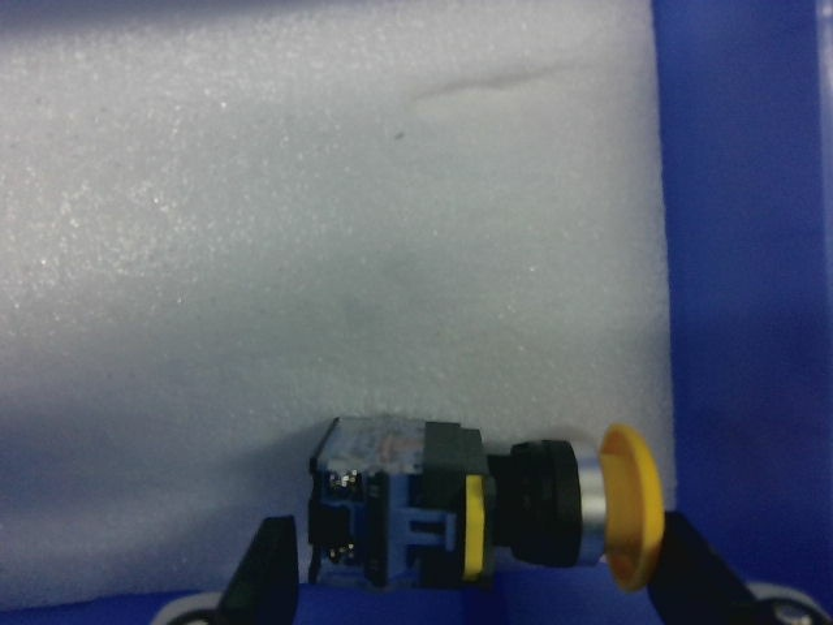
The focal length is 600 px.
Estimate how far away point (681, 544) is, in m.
0.128
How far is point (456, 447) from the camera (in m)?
0.146
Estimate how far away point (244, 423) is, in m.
0.166
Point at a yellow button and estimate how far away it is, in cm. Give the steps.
Location: (474, 512)
Opposite edges: (473, 580), (476, 476)
Apparent size = sqrt((476 - 473)^2 + (580 - 476)^2) = 104 px
True size: about 2.2 cm
Distance = focal length * true size / apparent size = 600 * 2.2 / 104 = 12.7 cm
